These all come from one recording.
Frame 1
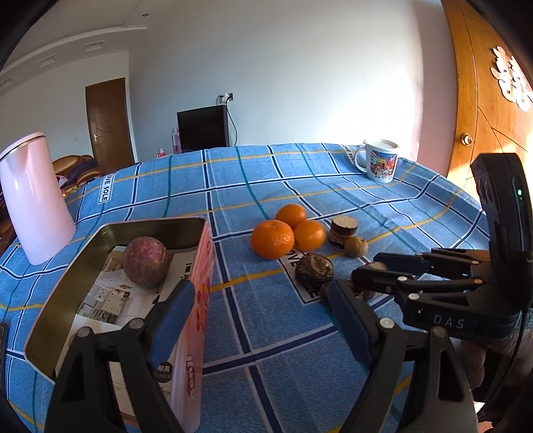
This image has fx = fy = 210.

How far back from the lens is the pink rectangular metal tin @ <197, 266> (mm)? 149 mm.
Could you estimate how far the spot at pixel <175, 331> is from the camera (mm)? 80 mm.
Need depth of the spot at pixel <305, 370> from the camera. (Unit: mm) 116 mm.
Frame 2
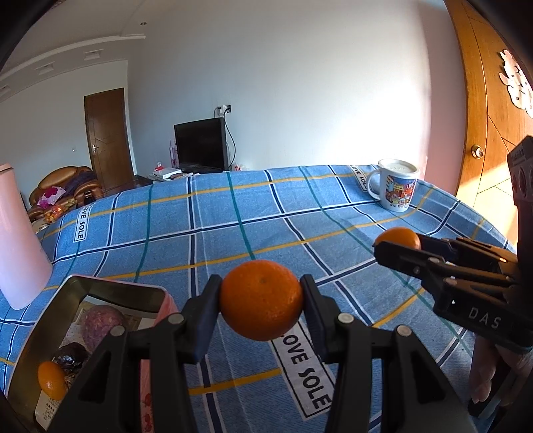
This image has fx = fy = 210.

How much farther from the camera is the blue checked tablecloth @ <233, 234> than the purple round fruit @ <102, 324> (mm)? 197 mm.
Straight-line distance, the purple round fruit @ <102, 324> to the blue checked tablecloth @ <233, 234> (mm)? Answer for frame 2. 225 mm.
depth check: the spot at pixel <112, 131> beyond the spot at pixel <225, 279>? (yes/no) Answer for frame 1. Yes.
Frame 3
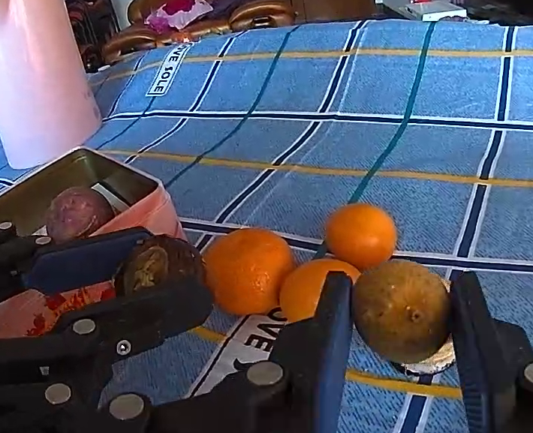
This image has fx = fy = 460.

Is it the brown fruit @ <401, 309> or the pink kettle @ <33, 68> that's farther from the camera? The pink kettle.
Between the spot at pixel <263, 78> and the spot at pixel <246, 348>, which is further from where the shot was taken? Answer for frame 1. The spot at pixel <263, 78>.
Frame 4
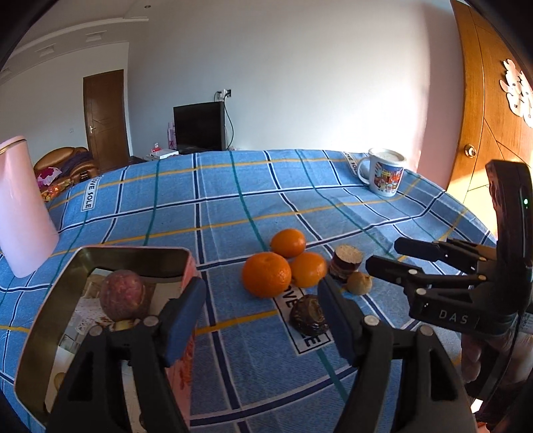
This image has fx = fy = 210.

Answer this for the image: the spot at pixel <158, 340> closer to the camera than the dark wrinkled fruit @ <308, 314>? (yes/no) Yes.
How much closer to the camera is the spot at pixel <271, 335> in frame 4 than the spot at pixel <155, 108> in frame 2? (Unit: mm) 2089 mm.
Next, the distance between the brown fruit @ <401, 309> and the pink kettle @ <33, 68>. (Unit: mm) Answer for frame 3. 493 mm.
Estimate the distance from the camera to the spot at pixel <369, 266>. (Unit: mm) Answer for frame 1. 163 mm.
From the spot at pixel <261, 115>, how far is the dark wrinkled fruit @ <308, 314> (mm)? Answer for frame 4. 1508 mm.
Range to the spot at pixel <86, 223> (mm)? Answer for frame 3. 277 mm.
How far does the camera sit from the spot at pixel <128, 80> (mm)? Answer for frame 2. 2587 mm.
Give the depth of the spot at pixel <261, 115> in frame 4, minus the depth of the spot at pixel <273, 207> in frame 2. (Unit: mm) 997 mm.
